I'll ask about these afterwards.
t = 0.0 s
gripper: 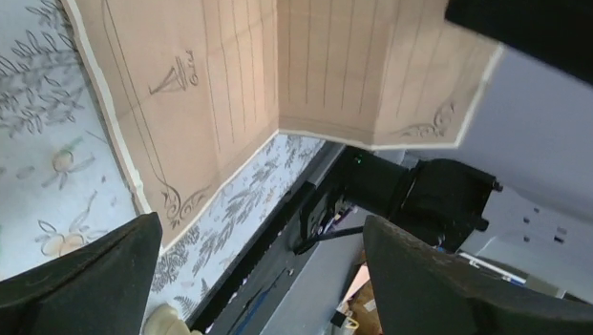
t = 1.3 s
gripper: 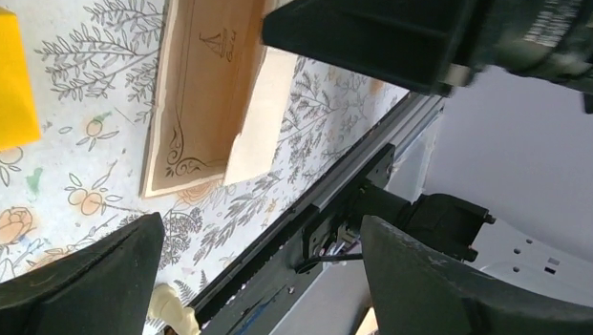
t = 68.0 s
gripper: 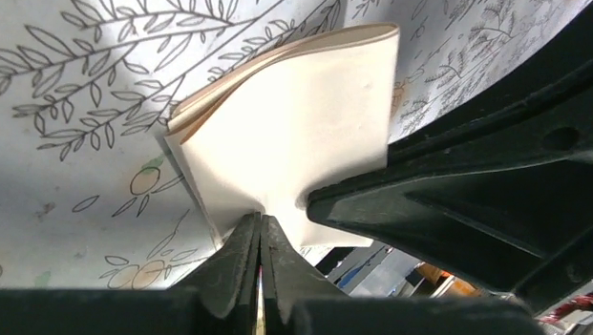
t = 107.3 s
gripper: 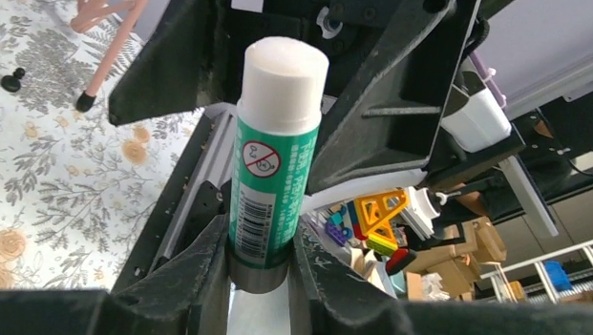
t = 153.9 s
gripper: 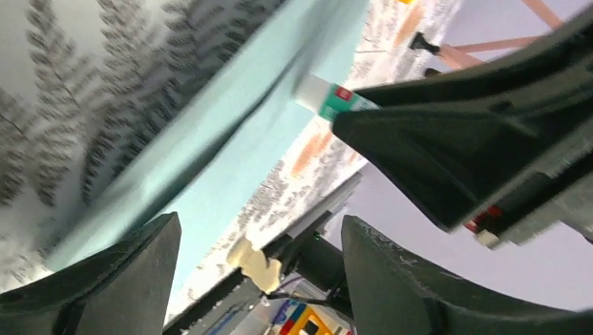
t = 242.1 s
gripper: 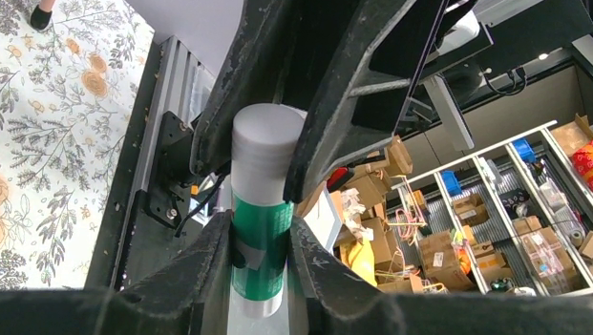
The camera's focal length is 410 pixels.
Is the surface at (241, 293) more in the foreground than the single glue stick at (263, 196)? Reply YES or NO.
NO

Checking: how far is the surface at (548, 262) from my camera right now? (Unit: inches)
130.0

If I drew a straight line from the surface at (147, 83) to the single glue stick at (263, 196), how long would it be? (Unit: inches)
24.0

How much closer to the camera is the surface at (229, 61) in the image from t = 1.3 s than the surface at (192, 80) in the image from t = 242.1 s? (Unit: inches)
20.1

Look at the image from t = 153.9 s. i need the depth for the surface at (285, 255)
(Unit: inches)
19.7

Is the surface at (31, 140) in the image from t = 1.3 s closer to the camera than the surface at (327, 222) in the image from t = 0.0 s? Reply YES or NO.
YES

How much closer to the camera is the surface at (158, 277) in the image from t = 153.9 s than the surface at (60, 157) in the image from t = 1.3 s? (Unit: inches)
2.8

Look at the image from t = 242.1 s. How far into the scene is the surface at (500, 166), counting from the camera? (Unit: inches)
168.7

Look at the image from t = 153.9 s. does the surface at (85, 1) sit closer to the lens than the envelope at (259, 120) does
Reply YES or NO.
YES

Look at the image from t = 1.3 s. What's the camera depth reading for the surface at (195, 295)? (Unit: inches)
12.6

